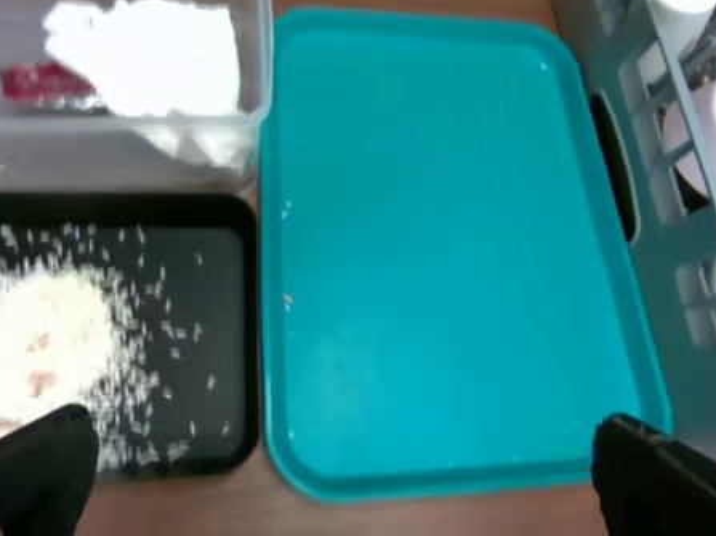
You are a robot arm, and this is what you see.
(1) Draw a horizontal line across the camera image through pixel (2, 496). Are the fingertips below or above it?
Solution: above
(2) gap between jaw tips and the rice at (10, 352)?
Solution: 13.3 inches
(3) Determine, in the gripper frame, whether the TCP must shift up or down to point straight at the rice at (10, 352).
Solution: down
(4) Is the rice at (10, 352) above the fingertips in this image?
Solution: yes
